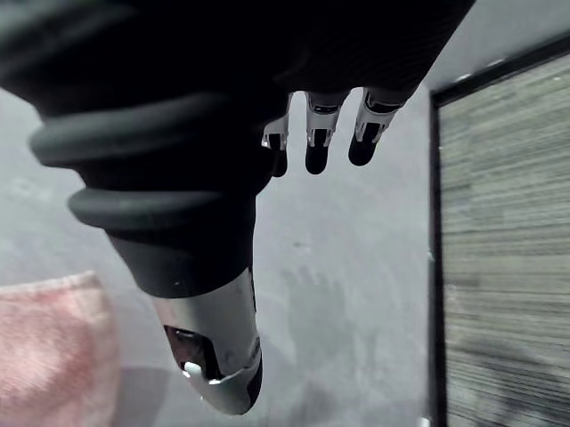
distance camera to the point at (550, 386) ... 43.1 centimeters
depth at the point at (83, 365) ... 20.4 centimeters
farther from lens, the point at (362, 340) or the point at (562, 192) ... The point at (562, 192)
